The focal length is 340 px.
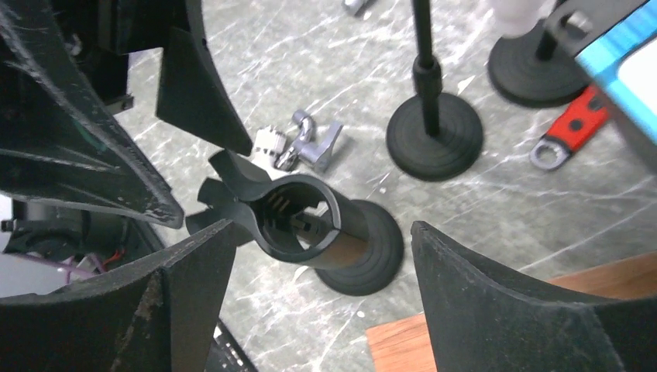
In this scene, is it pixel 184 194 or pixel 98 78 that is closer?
pixel 98 78

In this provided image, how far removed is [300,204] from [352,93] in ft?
0.966

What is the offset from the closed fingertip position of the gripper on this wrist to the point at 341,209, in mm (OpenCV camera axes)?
(9, -7, 8)

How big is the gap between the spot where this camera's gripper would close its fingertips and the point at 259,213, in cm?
4.2

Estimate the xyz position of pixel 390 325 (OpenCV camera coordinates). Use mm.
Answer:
(58, 146, 349)

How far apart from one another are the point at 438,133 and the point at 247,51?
0.334 m

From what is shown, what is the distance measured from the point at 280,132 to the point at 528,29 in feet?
0.996

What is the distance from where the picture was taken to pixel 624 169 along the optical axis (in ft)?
1.085

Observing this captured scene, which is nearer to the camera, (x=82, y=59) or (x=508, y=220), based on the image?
(x=82, y=59)

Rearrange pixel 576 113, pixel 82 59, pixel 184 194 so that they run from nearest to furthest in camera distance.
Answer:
pixel 82 59 < pixel 576 113 < pixel 184 194

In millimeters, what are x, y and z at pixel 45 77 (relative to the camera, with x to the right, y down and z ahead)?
(-110, -41, 126)

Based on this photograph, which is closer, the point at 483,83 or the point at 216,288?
the point at 216,288

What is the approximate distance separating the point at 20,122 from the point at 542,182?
16.19 inches

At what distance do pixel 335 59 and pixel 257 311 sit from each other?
13.79 inches

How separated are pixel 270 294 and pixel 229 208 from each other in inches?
10.29

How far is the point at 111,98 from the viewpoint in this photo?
211mm

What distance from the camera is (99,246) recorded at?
0.452m

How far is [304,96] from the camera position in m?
0.473

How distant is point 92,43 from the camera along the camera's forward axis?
18.3 centimetres

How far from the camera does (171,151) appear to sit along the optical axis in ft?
1.714

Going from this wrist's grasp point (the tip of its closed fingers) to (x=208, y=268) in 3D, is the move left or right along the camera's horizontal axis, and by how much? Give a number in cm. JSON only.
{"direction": "left", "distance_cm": 3.9}

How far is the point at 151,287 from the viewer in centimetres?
8.3

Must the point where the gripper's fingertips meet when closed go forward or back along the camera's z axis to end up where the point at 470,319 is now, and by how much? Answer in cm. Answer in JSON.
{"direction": "back", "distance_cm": 6.7}

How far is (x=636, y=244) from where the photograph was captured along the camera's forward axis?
312 mm

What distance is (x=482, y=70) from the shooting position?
40.3cm

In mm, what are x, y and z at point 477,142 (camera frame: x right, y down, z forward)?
(158, -47, 370)

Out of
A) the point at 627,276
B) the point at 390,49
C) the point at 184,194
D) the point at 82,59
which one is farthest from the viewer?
the point at 184,194
